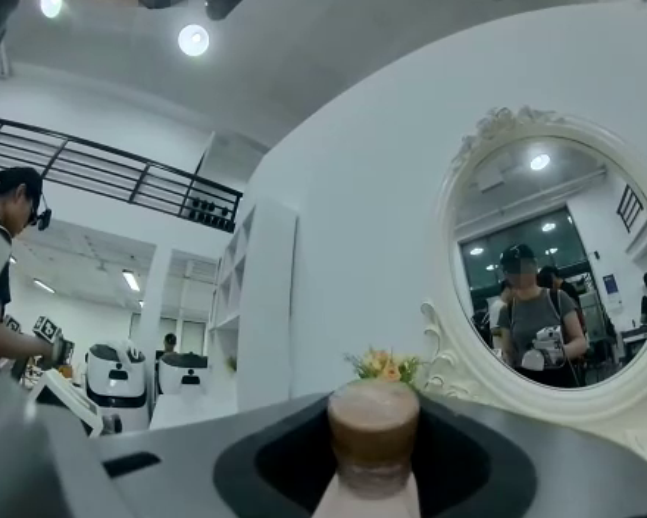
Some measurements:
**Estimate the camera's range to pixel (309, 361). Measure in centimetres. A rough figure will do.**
85cm

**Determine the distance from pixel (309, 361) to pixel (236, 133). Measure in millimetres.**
4612mm

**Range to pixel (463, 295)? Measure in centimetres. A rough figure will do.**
42cm

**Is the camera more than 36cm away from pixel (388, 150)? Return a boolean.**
true

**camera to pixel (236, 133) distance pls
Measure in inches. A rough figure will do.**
161in

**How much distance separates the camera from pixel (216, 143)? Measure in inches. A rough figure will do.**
173in

